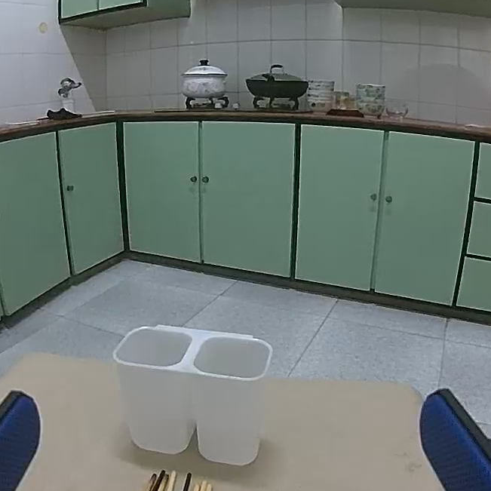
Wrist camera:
Question: I'm curious how wide the white two-compartment utensil holder at pixel column 184, row 382 is.
Answer: Approximately 0.138 metres.

Question: What distance is the white two-compartment utensil holder at pixel column 184, row 382 from the camera at?
Answer: Approximately 0.426 metres.

